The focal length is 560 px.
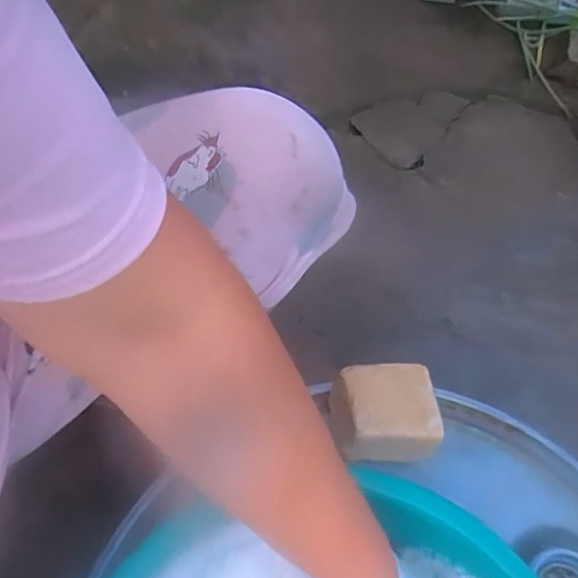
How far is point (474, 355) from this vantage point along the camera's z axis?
2.767 ft

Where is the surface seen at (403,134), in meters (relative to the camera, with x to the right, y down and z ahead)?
(0.215, -0.293, 1.015)

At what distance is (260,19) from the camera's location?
1101 millimetres

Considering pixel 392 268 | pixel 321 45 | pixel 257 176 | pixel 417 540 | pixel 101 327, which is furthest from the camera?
pixel 321 45

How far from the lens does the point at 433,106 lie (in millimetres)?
1037

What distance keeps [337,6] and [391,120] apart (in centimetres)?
32.4

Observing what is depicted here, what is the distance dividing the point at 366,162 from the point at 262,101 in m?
0.650

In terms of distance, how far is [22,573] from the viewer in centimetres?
66.2

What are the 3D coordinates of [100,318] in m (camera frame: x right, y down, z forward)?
(-0.088, 0.013, 0.264)

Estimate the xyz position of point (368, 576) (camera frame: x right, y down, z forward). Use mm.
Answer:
(46, 163, 344)

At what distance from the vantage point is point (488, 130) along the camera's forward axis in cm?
103.5

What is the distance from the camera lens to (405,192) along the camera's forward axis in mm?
987

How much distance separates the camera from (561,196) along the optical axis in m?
1.003

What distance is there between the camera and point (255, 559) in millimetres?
465

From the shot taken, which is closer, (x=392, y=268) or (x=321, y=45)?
(x=392, y=268)

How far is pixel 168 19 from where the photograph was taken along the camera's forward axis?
109.9 centimetres

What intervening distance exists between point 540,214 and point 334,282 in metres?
0.404

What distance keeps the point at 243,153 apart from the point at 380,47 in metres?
0.915

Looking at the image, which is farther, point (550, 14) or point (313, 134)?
point (550, 14)

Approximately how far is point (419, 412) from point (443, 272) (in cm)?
43.6

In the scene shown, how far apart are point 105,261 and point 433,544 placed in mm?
338

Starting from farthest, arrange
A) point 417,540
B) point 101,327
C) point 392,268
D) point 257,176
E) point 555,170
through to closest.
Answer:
point 555,170
point 392,268
point 417,540
point 257,176
point 101,327

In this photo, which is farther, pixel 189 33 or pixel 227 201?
pixel 189 33
